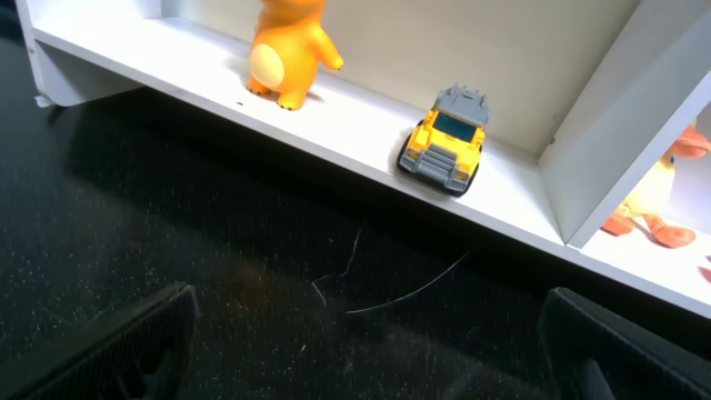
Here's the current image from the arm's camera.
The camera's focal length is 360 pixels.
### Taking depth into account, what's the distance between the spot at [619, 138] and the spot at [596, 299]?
211 mm

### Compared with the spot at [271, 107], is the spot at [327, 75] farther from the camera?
Yes

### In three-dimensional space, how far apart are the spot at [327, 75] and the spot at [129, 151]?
252 mm

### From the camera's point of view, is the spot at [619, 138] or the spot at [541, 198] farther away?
The spot at [541, 198]

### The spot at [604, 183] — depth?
279 mm

